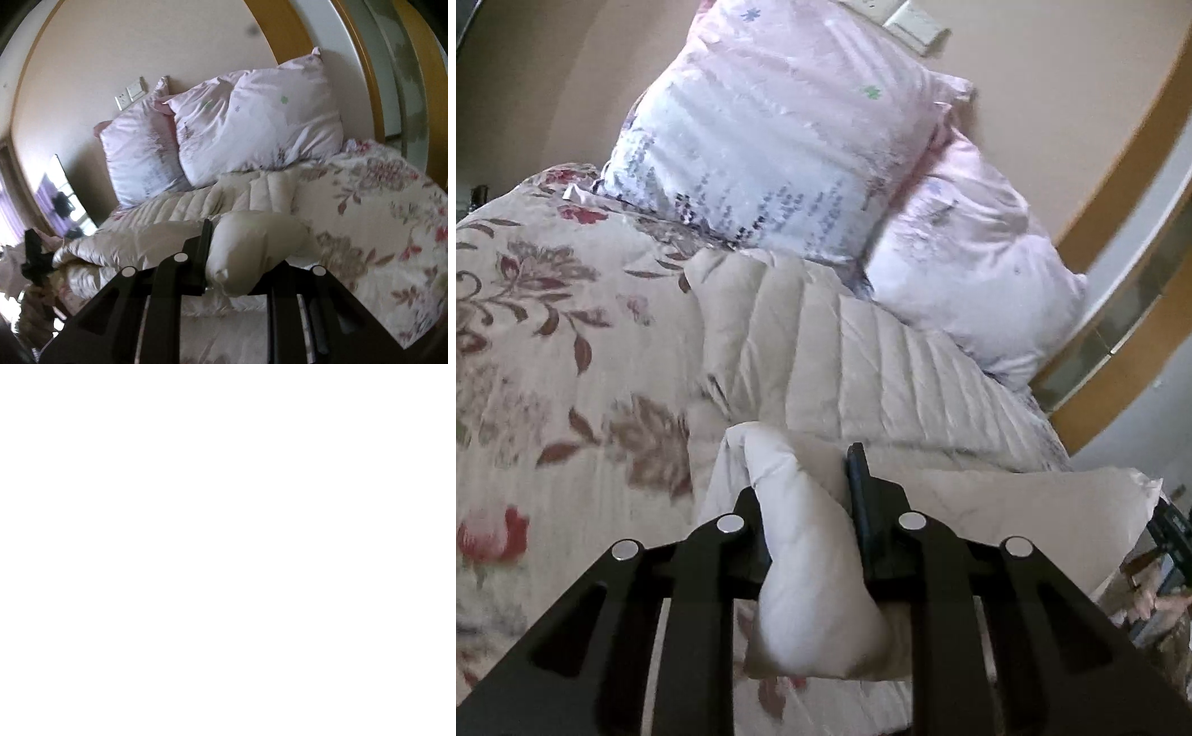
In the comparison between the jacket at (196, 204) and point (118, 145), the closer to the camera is the jacket at (196, 204).
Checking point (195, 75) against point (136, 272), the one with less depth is point (136, 272).
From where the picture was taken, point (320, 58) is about 37.6 centimeters away.
